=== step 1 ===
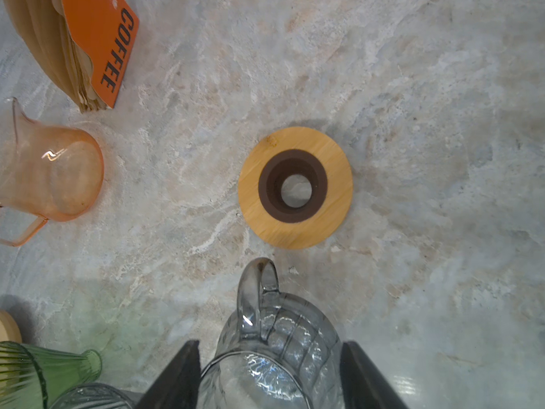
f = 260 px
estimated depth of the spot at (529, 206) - 8.1 inches
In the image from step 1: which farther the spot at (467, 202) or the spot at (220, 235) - the spot at (220, 235)
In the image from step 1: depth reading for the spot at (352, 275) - 9.1 inches
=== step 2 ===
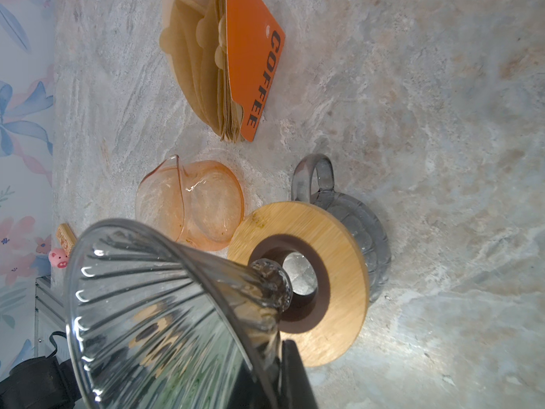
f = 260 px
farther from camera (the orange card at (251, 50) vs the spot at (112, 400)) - the orange card at (251, 50)
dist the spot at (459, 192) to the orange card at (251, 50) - 8.1 inches
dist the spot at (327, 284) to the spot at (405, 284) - 4.7 inches
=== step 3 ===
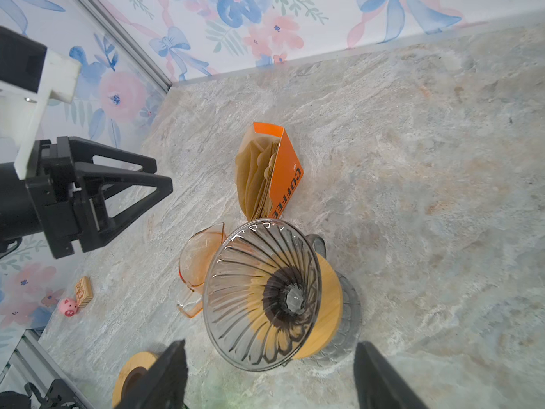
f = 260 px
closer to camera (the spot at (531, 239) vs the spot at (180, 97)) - the spot at (531, 239)
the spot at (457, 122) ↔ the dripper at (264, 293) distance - 13.6 inches
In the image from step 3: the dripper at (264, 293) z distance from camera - 10.8 inches
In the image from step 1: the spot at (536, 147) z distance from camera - 8.3 inches
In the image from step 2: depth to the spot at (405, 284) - 9.3 inches
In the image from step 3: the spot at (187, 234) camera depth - 20.4 inches
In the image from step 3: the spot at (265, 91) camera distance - 23.5 inches
